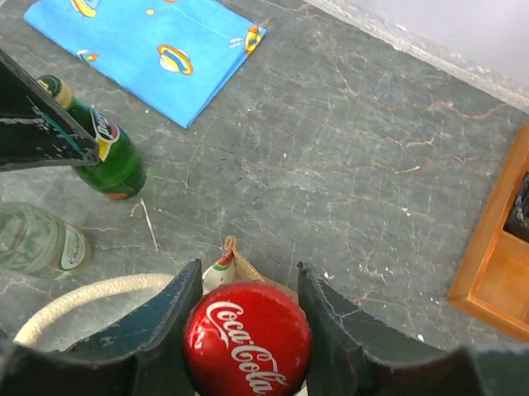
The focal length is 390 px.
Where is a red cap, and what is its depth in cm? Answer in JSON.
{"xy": [247, 335], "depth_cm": 9.2}
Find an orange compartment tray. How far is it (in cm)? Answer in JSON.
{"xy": [513, 286], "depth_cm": 44.7}
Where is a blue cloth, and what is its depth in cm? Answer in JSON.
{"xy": [172, 46], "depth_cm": 51.9}
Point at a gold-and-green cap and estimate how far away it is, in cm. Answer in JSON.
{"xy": [62, 92], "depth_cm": 30.4}
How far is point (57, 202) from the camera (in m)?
0.473
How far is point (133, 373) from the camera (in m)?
0.062
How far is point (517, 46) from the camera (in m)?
0.451
